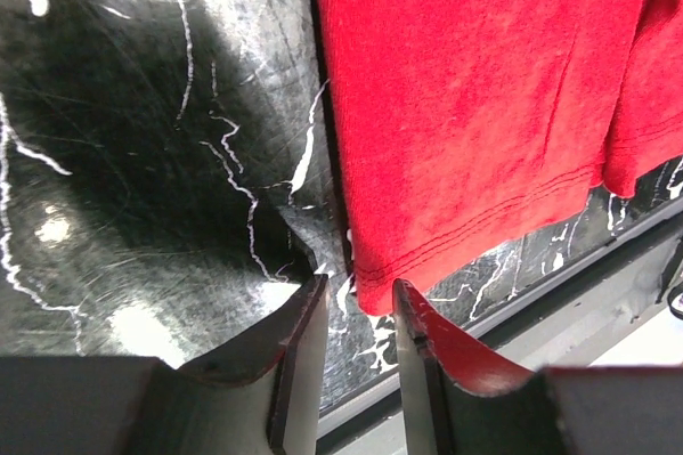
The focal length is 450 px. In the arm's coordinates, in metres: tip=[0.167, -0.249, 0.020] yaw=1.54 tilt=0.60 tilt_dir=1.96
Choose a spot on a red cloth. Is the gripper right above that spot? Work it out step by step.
Red cloth: at (482, 68)
Going straight down, the gripper lands at: (352, 280)
Offset right in the picture ≈ 0.045 m
Offset up in the picture ≈ 0.065 m
Picture right, in the arm's axes = (cos(yaw), sin(yaw)) = (cos(1.54), sin(1.54)) = (0.031, 1.000)
Picture up, in the arm's axes = (-sin(yaw), cos(yaw)) = (-1.000, 0.031)
Move = offset right × picture right + offset up × picture up = 0.045 × (0.031, 1.000) + 0.065 × (-1.000, 0.031) = (-0.064, 0.047) m
New position = tip + move = (0.167, -0.249) + (-0.064, 0.047) = (0.103, -0.202) m
Distance to move = √((-0.064)² + 0.047²) = 0.079 m
Lined up (within 0.02 m)? 0.079 ≥ 0.02, so no
